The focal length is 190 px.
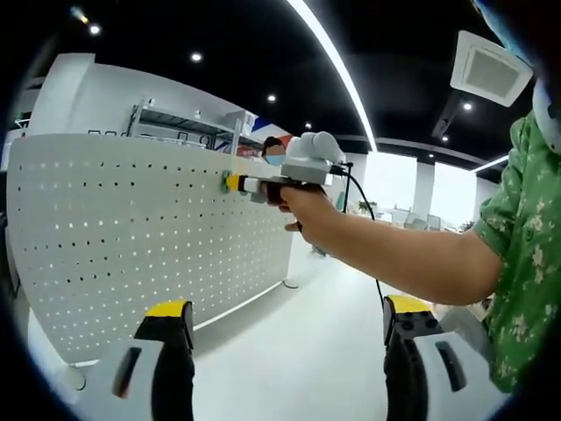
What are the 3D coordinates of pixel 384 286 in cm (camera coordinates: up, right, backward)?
(-28.5, 39.6, -62.4)

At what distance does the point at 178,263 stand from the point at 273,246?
0.944 ft

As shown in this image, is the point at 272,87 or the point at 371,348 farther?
the point at 272,87

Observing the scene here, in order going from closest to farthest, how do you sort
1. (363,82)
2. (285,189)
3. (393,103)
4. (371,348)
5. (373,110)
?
(285,189), (371,348), (363,82), (393,103), (373,110)

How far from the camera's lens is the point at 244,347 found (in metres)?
0.302

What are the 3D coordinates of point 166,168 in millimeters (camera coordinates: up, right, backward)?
(69, -179, -231)

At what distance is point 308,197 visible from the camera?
242mm

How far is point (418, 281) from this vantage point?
0.155m

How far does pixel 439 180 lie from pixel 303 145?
20.668ft

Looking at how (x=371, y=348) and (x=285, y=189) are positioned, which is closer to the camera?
(x=285, y=189)

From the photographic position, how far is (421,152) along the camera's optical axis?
14.085 feet

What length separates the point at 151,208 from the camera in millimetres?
222

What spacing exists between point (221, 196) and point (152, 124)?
8.455ft

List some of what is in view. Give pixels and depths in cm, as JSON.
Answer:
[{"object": "green hook", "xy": [224, 177], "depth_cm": 33.2}, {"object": "white pegboard mounting plate", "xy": [131, 228], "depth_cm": 19.8}, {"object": "table", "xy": [298, 351], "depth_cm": 31.1}]

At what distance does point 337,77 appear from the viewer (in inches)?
90.29

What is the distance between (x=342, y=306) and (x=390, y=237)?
402mm

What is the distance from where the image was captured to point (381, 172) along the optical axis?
5173 millimetres

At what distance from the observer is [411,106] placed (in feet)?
7.865
